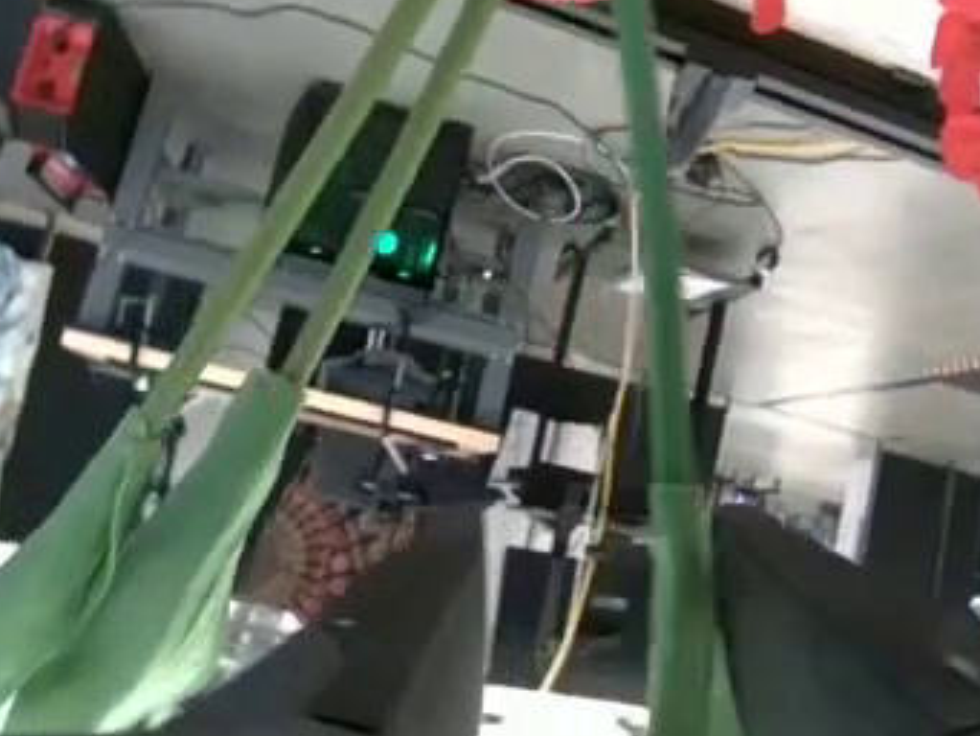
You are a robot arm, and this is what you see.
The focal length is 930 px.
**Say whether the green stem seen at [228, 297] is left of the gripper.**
yes

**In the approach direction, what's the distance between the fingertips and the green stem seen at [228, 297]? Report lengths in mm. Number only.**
28

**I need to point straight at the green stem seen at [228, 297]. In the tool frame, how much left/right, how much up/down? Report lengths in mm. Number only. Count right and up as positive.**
(-50, 23)

